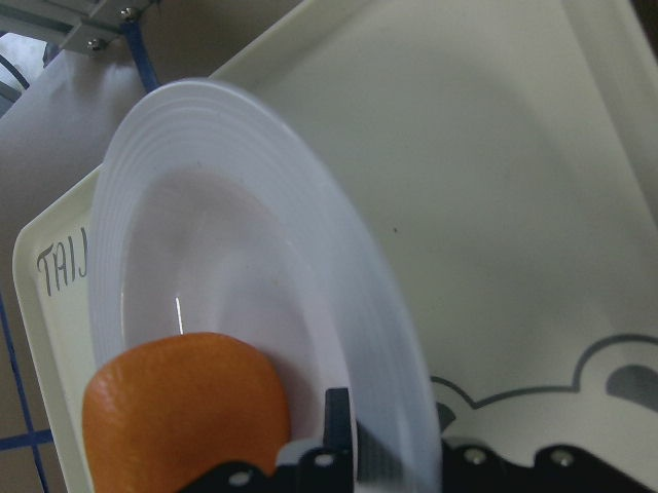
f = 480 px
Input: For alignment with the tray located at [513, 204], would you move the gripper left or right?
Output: right
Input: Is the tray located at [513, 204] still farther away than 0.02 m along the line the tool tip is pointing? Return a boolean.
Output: false
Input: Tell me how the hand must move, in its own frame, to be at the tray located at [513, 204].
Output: right 0.050 m, up 0.071 m, forward 0.009 m
